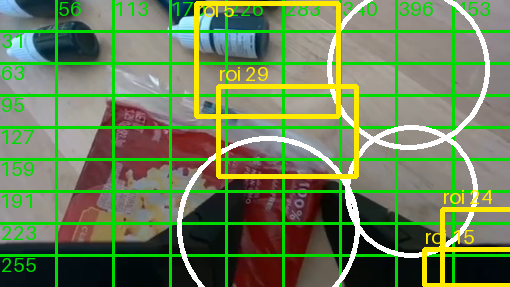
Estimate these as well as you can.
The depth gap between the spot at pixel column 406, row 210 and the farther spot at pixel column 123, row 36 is 3.1 cm.
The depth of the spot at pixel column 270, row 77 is 10.8 cm.
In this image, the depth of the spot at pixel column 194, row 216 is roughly 7.1 cm.
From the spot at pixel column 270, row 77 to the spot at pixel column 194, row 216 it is 6.5 cm.
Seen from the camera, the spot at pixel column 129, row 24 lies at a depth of 12.4 cm.
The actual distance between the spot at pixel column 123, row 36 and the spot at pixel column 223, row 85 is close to 5.7 cm.
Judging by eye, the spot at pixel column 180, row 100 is 11.3 cm from the camera.
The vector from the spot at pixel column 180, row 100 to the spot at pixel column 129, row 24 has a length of 4.9 cm.
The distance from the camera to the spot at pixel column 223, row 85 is 11.1 cm.
